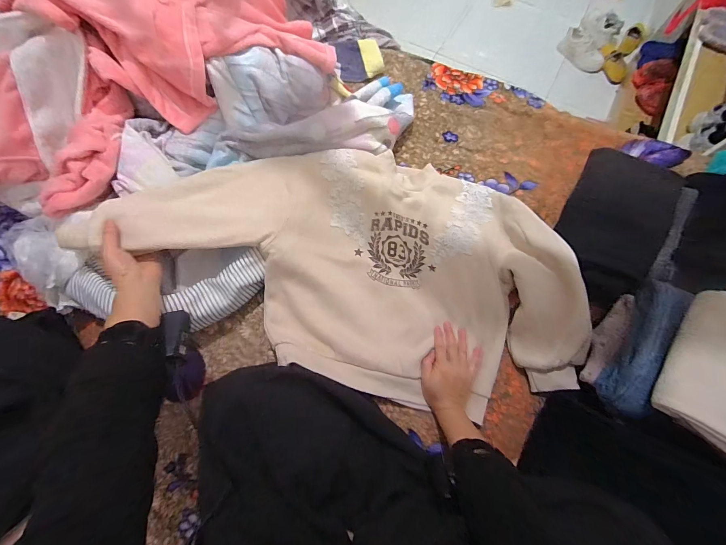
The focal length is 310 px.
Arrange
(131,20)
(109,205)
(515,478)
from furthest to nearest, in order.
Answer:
(131,20) → (109,205) → (515,478)

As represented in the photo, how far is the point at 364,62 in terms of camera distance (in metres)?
0.73

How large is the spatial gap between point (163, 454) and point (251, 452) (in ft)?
0.62

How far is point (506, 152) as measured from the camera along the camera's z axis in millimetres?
707

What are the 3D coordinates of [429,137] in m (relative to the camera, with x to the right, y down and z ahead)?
(0.153, -0.311, 0.708)

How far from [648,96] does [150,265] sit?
1.81m

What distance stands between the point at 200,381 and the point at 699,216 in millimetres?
1070

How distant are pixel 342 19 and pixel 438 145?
0.39m

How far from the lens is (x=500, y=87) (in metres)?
0.74

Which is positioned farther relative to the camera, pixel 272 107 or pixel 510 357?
pixel 272 107

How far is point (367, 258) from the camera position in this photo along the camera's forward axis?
1.863 feet

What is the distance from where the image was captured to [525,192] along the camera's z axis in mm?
648

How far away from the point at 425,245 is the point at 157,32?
24.36 inches

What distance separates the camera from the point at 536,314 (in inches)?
21.47

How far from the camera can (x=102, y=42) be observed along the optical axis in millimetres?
541

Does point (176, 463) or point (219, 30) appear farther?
point (219, 30)

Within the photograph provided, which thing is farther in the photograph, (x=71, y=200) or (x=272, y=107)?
(x=272, y=107)

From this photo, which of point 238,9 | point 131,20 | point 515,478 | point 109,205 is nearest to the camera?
point 515,478

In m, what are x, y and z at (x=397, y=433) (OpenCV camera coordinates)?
(0.055, 0.258, 0.493)

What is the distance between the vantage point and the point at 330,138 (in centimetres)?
58.6

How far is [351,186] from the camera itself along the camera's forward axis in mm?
571

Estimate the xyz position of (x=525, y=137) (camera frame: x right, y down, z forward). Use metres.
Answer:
(0.375, -0.309, 0.706)

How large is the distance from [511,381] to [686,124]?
920 mm
